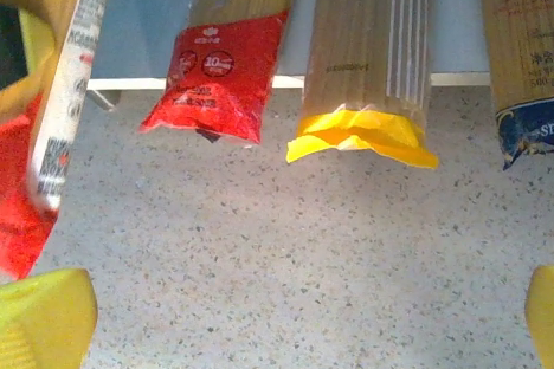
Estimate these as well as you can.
Input: A point further along the ray from the yellow pack at x=367, y=76 past the red pack at x=223, y=64 lies on which side of the red pack at x=223, y=64, right or left?
Output: Left
Input: To line the yellow pack at x=367, y=76 up vertically with the red pack at x=223, y=64 in the picture, must the yellow pack at x=367, y=76 slide to the left?
Output: Yes
